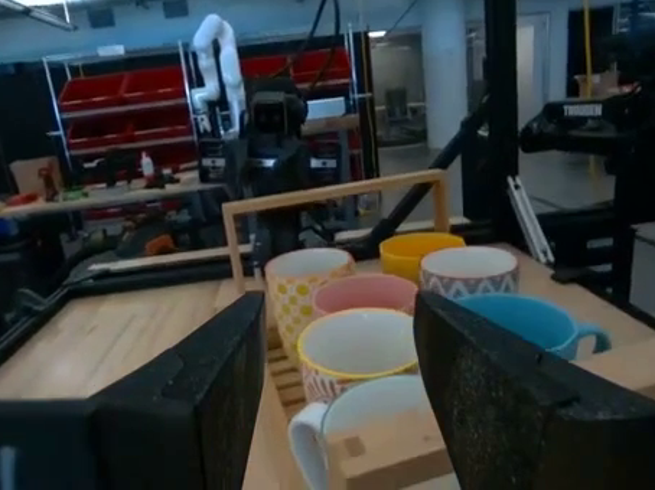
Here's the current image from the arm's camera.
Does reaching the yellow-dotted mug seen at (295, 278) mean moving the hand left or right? Left, that's it.
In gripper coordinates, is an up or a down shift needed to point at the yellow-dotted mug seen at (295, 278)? Move down.
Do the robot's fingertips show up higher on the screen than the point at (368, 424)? Yes.
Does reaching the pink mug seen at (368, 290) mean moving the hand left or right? Right, that's it.
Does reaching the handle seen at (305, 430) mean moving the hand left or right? Left, that's it.
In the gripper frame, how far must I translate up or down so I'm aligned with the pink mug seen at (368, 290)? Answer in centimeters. Shift 13.8cm down.
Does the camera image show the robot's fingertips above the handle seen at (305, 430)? Yes.
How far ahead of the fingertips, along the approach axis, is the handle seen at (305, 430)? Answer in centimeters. It's 10.5cm.
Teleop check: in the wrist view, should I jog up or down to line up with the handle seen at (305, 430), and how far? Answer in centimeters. 13.0cm down relative to the gripper axis.
